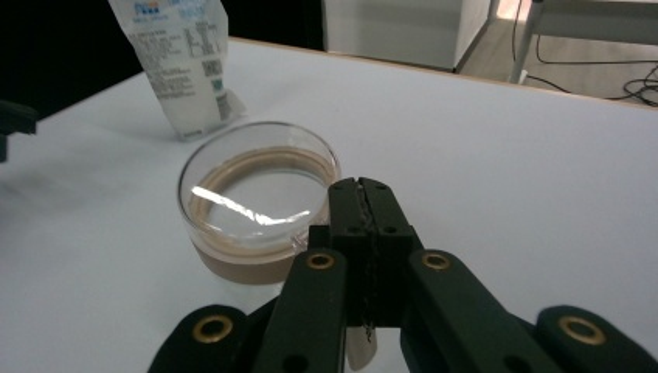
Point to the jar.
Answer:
(256, 210)

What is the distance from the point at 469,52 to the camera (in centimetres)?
191.4

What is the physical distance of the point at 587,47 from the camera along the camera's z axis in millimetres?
1889

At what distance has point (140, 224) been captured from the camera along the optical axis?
0.293 metres

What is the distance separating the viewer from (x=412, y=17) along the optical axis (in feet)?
5.399

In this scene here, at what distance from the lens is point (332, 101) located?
0.415m

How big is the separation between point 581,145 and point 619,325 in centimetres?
18.1

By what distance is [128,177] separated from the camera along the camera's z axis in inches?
13.44

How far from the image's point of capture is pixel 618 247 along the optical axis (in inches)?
9.22

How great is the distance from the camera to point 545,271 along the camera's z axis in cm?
22.7

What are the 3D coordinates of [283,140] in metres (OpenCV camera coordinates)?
(-0.027, -0.027, 0.199)

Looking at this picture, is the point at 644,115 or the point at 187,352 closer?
the point at 187,352

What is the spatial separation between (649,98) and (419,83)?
169.8 cm

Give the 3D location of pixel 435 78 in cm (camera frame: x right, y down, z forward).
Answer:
(13.8, -13.9, 43.5)

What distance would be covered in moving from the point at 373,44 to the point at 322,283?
1923mm

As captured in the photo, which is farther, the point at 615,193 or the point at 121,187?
the point at 121,187

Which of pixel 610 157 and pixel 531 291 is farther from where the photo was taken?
pixel 610 157

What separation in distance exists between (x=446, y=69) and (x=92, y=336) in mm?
1836
